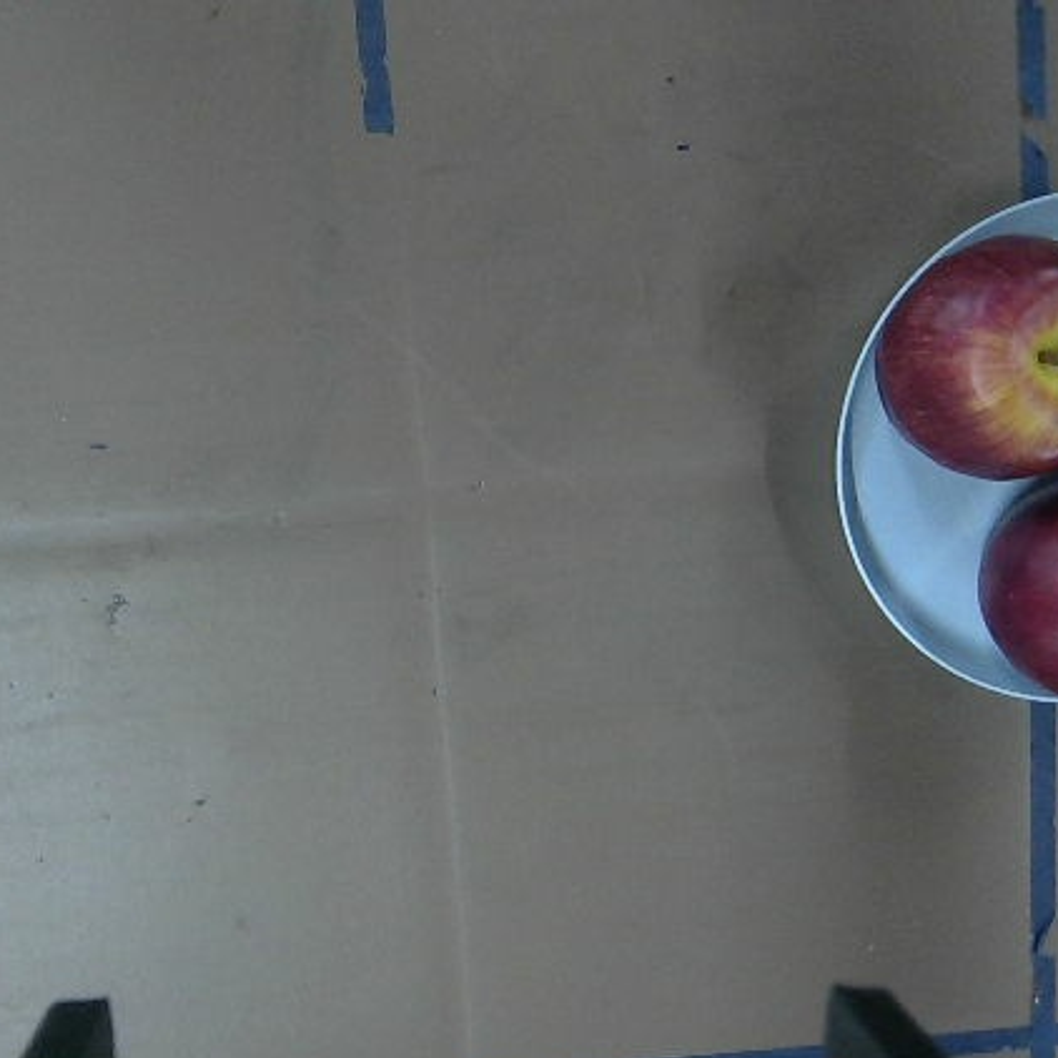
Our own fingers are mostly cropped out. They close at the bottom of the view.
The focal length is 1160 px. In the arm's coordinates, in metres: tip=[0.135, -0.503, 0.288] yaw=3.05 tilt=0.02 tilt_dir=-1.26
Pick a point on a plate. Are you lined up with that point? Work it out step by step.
Plate: at (918, 520)
Spot straight below the gripper: (415, 695)
Offset right in the picture: about 0.189 m
Offset up in the picture: about 0.064 m
Picture right, in the arm's axes = (cos(yaw), sin(yaw)) = (cos(3.05), sin(3.05)) = (-0.996, 0.091)
Picture up, in the arm's axes = (-sin(yaw), cos(yaw)) = (-0.091, -0.996)
Move = offset right * picture right + offset up * picture up = 0.189 * (-0.996, 0.091) + 0.064 * (-0.091, -0.996) = (-0.194, -0.047) m
New position = tip + move = (0.135, -0.503) + (-0.194, -0.047) = (-0.059, -0.550) m
Length of the move = sqrt((-0.194)^2 + (-0.047)^2) = 0.200 m
Lined up (within 0.02 m)? 0.200 >= 0.02, so no
